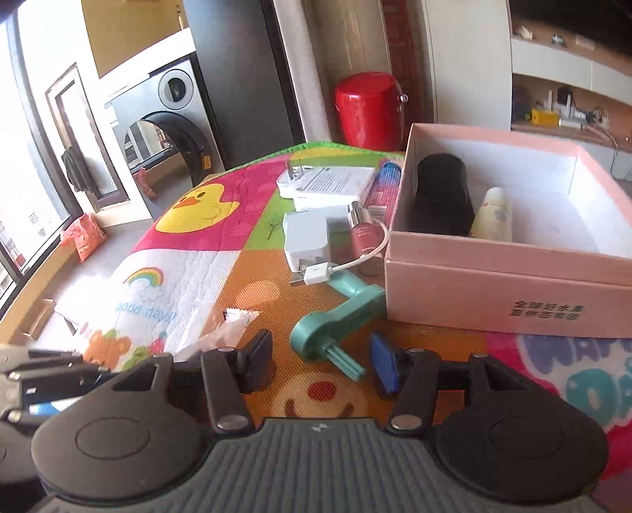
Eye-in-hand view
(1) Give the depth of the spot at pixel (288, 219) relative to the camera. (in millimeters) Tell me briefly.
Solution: I'd say 261mm.
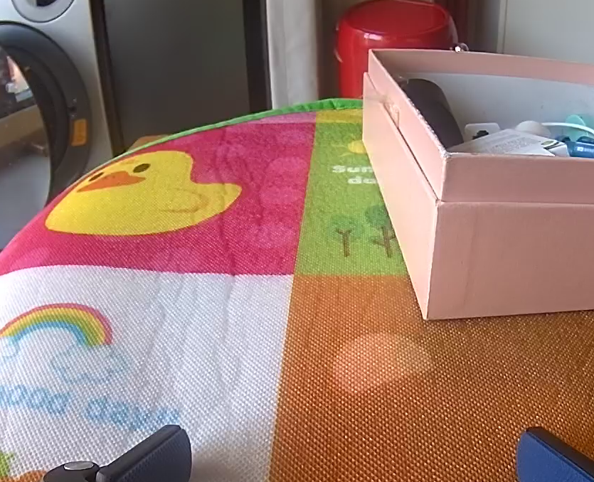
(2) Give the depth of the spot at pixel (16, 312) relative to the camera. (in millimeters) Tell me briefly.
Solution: I'd say 214mm.
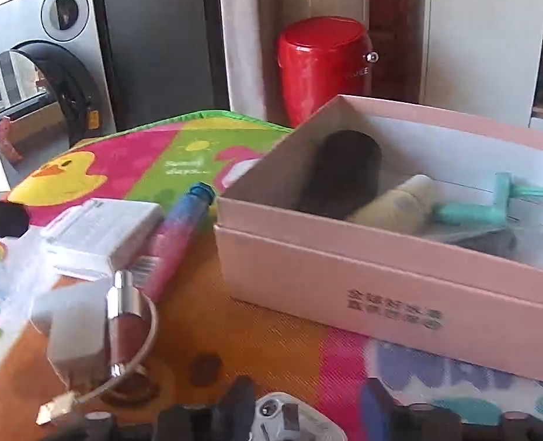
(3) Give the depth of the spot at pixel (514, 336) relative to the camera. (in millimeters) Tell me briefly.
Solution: I'd say 179mm.
